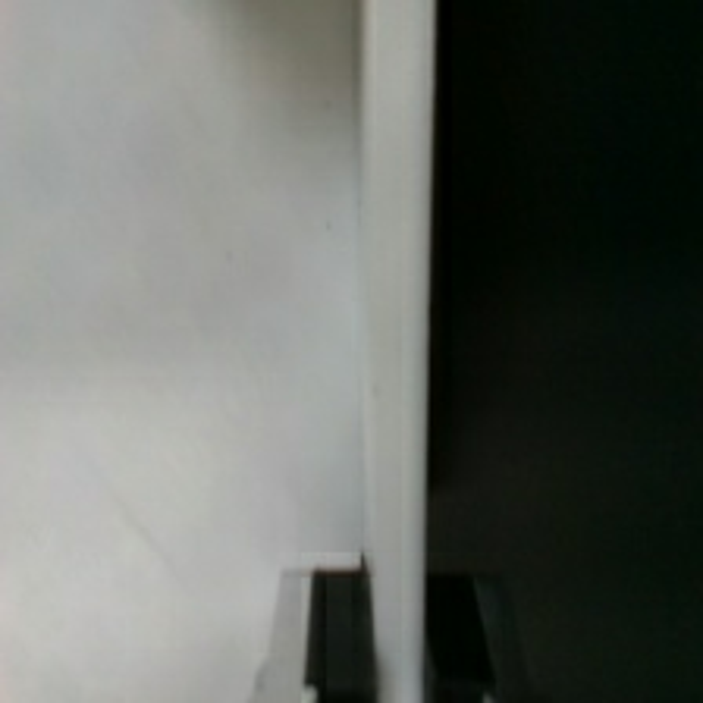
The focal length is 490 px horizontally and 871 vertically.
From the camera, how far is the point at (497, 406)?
14.3 centimeters

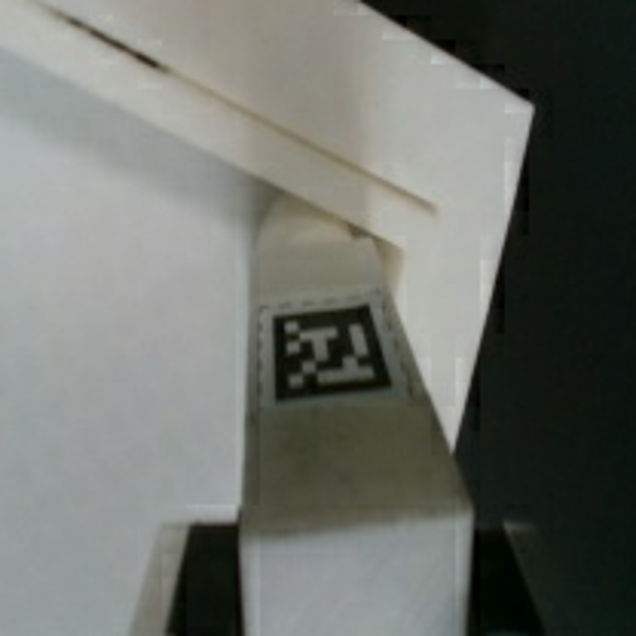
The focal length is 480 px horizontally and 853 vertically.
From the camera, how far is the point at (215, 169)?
13.9 centimeters

